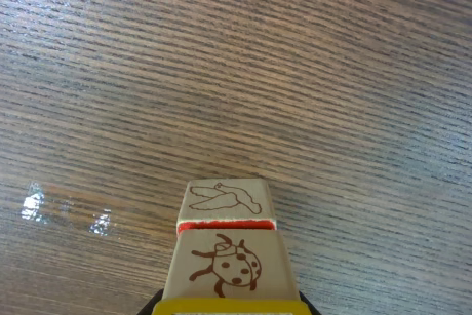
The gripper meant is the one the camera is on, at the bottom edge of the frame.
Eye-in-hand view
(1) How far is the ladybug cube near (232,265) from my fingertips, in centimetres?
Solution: About 2.3 centimetres.
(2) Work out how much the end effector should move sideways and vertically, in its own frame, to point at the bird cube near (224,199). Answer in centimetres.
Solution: 0.2 centimetres left, 2.2 centimetres up.
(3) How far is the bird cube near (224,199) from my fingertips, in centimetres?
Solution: About 3.2 centimetres.
